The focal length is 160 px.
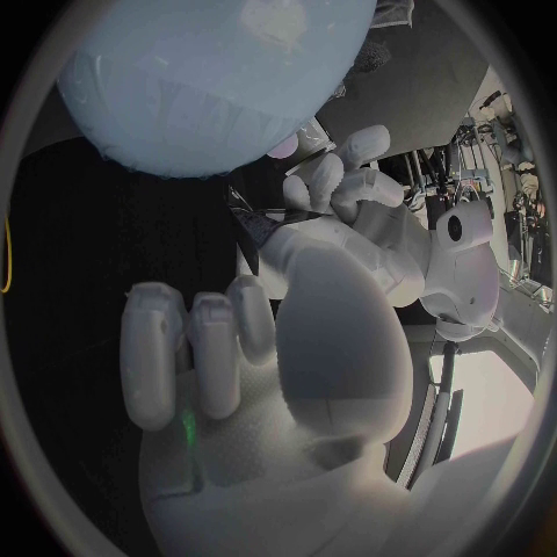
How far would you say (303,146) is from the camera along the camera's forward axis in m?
0.33

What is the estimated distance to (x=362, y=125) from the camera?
282 mm

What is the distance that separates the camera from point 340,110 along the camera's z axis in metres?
0.24

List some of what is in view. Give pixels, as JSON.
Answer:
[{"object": "balloon", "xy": [209, 76]}]
